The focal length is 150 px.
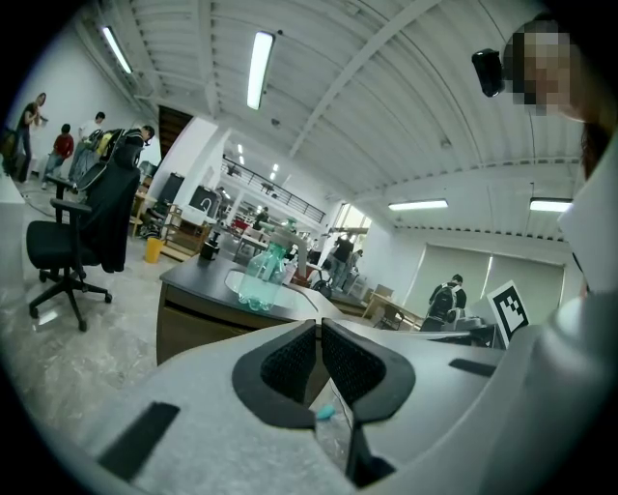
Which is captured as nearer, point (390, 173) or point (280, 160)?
point (390, 173)

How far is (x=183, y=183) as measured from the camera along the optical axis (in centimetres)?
206.2

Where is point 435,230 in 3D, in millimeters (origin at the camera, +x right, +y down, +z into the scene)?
(3181, -445, 3178)

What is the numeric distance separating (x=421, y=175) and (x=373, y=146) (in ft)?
3.028

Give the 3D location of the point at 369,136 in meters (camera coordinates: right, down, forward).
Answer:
(0.806, -1.608, 1.746)

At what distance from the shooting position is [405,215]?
335.6 cm

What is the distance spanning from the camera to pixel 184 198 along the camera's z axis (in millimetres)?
2132

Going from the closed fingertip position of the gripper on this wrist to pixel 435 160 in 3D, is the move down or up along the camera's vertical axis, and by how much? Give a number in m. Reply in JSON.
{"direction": "up", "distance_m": 1.266}

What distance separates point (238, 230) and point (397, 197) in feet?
17.228

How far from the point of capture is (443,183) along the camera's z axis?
1650 millimetres

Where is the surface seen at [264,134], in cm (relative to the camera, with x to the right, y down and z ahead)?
(-102.1, -231.9, 248.2)

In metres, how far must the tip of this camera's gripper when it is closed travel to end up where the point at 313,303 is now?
0.680

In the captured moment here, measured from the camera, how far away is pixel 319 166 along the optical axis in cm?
307.4

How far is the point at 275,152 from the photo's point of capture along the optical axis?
2.667m

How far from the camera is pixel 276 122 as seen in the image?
5.671ft

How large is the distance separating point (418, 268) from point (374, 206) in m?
2.071

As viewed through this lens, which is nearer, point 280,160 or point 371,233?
point 280,160

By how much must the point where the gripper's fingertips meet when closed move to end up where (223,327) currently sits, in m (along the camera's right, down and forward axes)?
(-0.289, 0.196, 0.270)

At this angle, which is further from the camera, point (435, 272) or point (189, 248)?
point (435, 272)

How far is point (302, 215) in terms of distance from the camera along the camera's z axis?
498.6 centimetres

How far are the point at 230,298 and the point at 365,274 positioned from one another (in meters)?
4.852

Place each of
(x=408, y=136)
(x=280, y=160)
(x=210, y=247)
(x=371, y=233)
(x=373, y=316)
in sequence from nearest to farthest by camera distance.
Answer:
1. (x=210, y=247)
2. (x=408, y=136)
3. (x=280, y=160)
4. (x=373, y=316)
5. (x=371, y=233)

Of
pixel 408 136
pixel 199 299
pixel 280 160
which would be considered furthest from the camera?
pixel 280 160

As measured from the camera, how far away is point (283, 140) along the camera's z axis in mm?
2598

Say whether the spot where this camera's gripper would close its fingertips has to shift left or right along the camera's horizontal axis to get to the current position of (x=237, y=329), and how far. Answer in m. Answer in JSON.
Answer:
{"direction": "left", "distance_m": 0.253}

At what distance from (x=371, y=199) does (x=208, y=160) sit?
3.528m

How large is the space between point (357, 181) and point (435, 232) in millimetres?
2464
